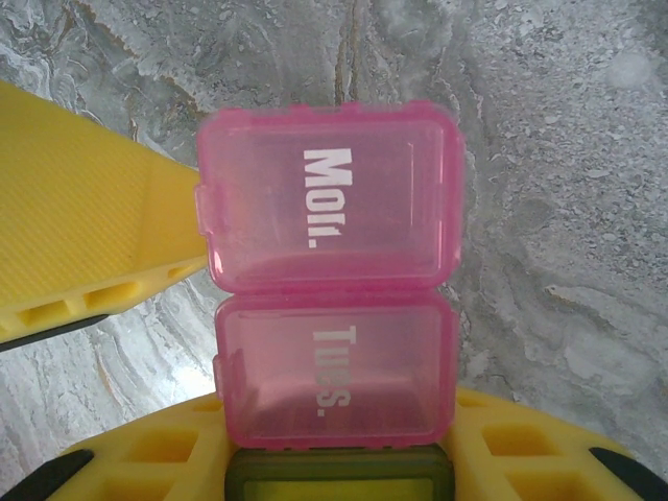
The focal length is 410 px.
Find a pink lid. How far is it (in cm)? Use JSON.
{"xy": [328, 198], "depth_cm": 6.0}
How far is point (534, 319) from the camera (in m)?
0.130
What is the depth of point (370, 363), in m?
0.065
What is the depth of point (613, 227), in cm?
12.6
